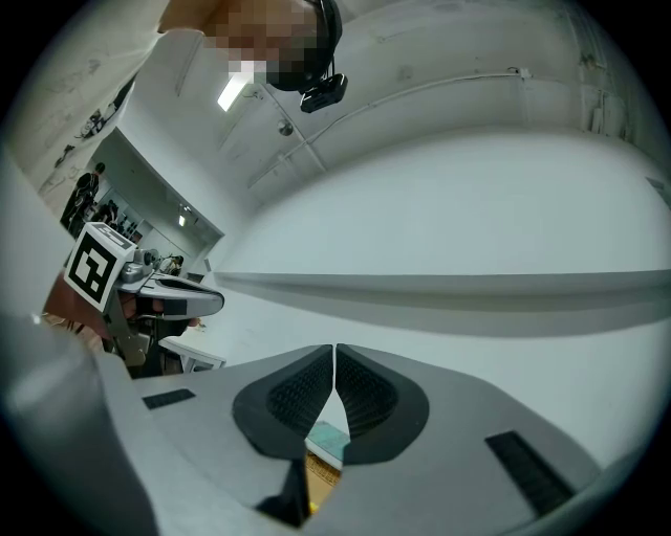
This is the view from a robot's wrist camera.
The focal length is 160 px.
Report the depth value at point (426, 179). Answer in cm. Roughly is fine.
Close to 76 cm.

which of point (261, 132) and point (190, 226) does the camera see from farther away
Point (190, 226), by depth.

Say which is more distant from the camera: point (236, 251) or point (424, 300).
Point (236, 251), I'd say.

